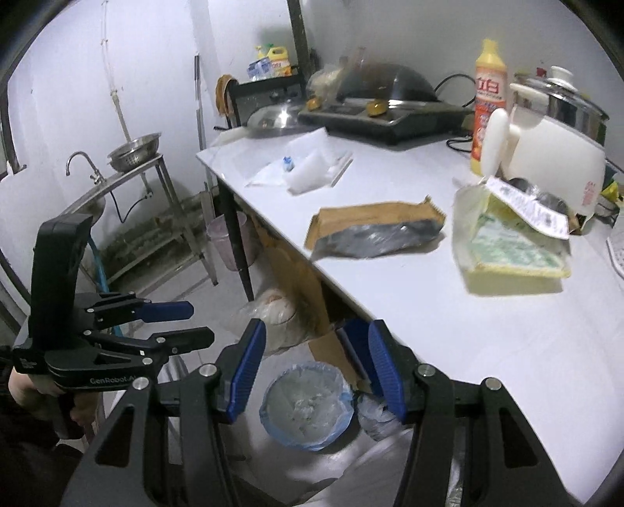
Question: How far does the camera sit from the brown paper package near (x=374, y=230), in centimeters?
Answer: 19.3

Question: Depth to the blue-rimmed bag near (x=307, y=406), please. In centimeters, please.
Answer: 60.5

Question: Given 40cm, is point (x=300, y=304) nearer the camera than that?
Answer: No.

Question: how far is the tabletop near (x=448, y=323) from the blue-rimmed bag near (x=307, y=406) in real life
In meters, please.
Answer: 0.608

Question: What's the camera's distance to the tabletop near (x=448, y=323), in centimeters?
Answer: 14.4

